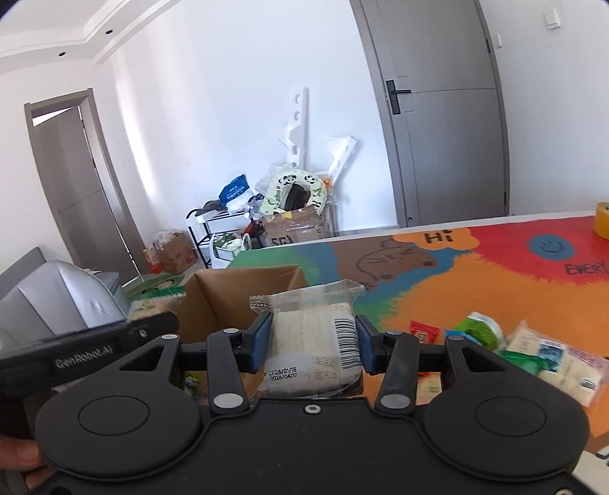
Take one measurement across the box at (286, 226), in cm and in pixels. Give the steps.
Physical size ≈ 40.0 cm
Edge pixels: (264, 230), (325, 220)
Size in the image = √((325 − 264)² + (230 − 220)²) = 62 px
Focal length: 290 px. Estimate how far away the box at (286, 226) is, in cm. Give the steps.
Distance from the camera = focal length × physical size / size in the image = 290 × 40.0 / 62 = 187.1 cm
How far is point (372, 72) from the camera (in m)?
1.499
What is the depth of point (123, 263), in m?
2.417
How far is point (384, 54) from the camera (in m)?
1.420
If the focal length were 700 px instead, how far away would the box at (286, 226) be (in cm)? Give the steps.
Distance from the camera = focal length × physical size / size in the image = 700 × 40.0 / 62 = 451.6 cm
